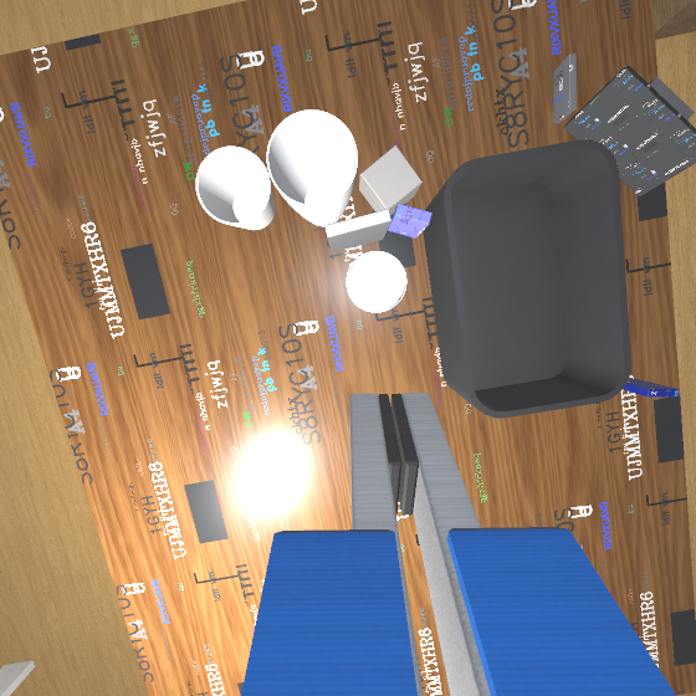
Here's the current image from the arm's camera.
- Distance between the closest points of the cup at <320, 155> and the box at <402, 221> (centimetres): 5.7
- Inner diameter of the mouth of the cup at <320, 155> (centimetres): 8.7
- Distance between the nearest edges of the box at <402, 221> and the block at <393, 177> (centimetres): 0.5
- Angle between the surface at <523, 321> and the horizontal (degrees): 0
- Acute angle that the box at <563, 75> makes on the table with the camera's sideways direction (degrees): 85
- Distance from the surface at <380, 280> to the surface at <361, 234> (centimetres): 9.2
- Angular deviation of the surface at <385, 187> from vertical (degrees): 90
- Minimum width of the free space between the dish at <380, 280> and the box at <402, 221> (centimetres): 3.4
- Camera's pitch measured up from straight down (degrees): 7
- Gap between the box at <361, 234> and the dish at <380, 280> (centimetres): 1.5
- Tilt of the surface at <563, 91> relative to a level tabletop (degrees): 89
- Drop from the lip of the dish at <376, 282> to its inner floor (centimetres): 1.4
